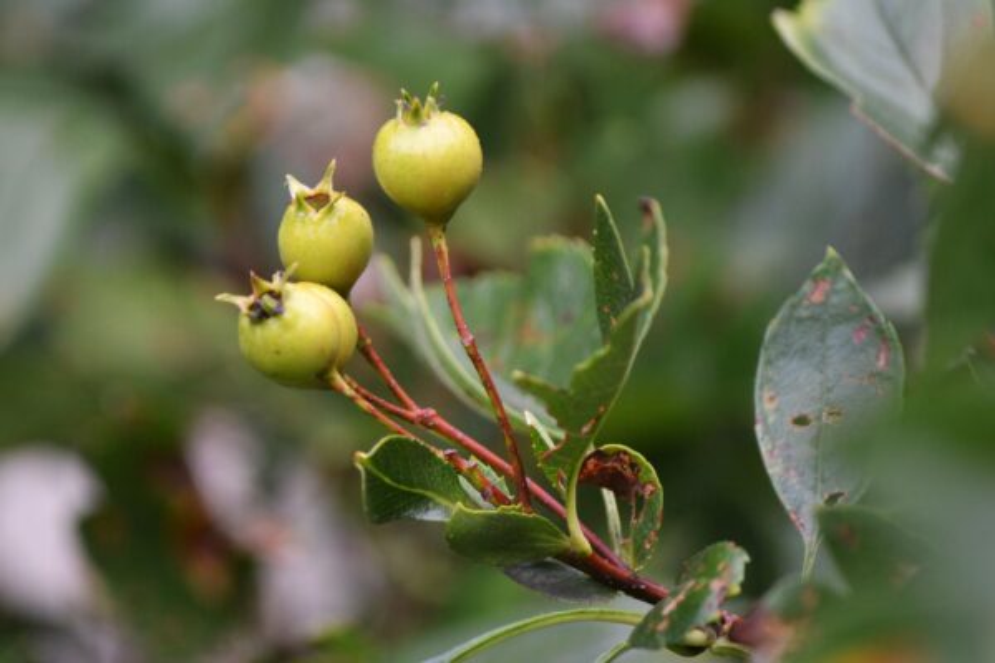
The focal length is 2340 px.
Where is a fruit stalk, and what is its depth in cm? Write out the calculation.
Location: (480, 363)
Edges: (430, 224), (529, 509)
Apparent size = √((529 − 430)² + (509 − 224)²) = 302 px
Real size ≈ 2.8 cm
Depth = focal length × real size ÷ apparent size = 2340 × 2.8 ÷ 302 = 21.7 cm
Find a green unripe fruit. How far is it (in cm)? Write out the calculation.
Location: (427, 158)
Edges: (405, 91), (443, 224)
Apparent size = √((443 − 405)² + (224 − 91)²) = 138 px
Real size ≈ 1.3 cm
Depth = focal length × real size ÷ apparent size = 2340 × 1.3 ÷ 138 = 22.0 cm
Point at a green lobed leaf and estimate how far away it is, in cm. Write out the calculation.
Location: (821, 388)
Edges: (808, 567), (841, 259)
Apparent size = √((841 − 808)² + (567 − 259)²) = 310 px
Real size ≈ 3.0 cm
Depth = focal length × real size ÷ apparent size = 2340 × 3.0 ÷ 310 = 22.6 cm
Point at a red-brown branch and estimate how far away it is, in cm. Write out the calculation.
Location: (483, 454)
Edges: (347, 378), (622, 564)
Apparent size = √((622 − 347)² + (564 − 378)²) = 332 px
Real size ≈ 3.0 cm
Depth = focal length × real size ÷ apparent size = 2340 × 3.0 ÷ 332 = 21.1 cm
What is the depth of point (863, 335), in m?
0.23
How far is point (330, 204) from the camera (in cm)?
21.5
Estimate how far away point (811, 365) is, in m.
0.23
